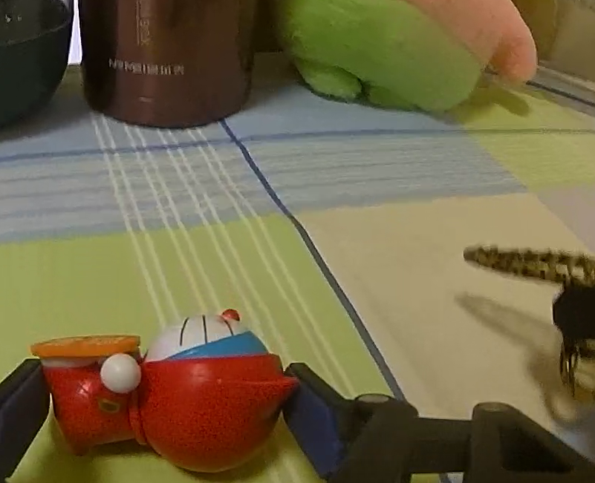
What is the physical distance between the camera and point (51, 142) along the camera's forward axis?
0.277 meters

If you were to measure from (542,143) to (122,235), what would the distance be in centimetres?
32.4

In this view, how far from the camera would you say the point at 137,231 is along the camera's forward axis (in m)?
0.236

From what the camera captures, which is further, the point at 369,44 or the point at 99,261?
the point at 369,44

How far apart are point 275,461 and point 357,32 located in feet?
0.856

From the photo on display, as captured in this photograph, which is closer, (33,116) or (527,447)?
(527,447)

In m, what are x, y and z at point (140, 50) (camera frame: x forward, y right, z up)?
(0.283, -0.083, 0.105)

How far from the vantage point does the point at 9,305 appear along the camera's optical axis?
18.6 centimetres

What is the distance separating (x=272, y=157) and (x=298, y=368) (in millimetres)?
180

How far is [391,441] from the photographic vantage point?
89 mm

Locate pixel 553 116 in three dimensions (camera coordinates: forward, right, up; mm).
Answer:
(448, 233, 107)

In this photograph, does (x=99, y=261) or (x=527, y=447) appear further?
(x=99, y=261)

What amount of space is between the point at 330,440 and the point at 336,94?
0.294m

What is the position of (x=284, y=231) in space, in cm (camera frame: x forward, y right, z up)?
(25.7, -0.6, 0.5)

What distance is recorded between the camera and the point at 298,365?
0.145 m

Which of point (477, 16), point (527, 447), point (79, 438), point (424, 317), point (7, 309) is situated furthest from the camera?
point (477, 16)

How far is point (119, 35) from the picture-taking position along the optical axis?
0.916 feet

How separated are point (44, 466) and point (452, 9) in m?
0.325

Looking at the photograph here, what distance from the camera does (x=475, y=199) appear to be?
31.0cm

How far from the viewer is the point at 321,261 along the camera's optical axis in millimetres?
245

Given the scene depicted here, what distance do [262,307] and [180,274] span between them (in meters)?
0.036

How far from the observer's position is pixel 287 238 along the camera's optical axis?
0.830 ft

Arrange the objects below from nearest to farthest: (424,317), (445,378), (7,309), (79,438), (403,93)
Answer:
(79,438) → (7,309) → (445,378) → (424,317) → (403,93)
